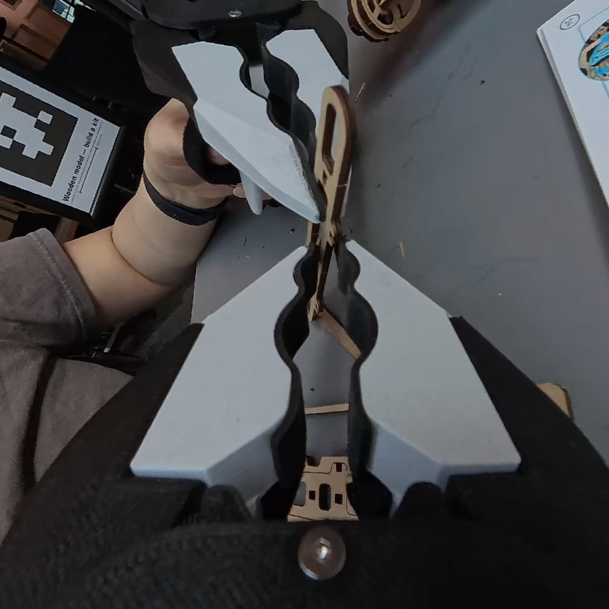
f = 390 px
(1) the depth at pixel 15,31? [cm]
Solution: 499.7
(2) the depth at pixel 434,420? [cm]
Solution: 7.2
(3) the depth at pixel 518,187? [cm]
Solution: 13.4
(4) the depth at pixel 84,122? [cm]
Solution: 78.6
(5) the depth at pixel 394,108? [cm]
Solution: 20.6
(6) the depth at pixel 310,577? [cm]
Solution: 5.1
